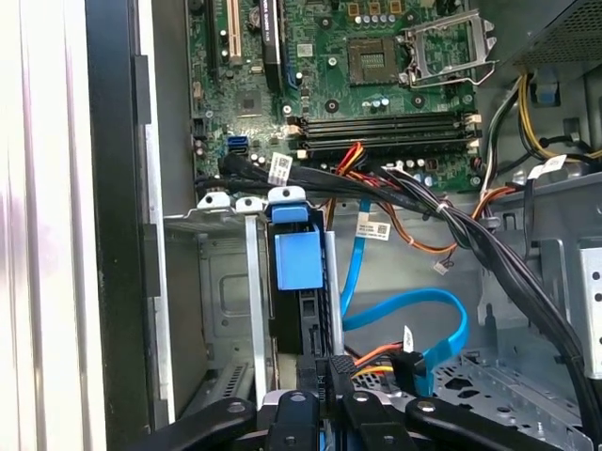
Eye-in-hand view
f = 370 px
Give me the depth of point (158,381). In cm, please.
about 16.0 centimetres

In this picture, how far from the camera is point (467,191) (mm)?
about 322 millimetres

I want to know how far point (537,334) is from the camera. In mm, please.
about 269 millimetres

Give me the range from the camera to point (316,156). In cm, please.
about 30.3 centimetres

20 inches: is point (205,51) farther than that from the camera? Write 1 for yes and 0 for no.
0

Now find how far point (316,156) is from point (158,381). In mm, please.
about 205 millimetres

